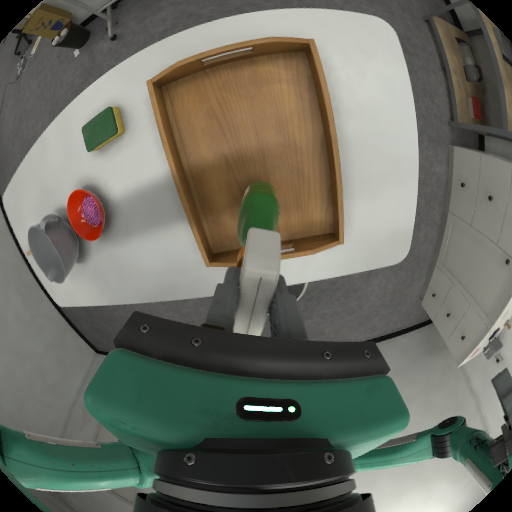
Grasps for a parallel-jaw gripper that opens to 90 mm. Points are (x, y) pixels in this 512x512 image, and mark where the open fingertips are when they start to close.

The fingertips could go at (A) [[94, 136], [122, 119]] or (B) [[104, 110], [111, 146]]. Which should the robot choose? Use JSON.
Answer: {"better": "B", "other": "finger_hits_object"}

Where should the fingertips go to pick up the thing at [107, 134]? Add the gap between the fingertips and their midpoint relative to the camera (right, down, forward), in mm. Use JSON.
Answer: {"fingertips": [[108, 147], [118, 105]], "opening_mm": 90, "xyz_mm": [-288, -261, 271]}

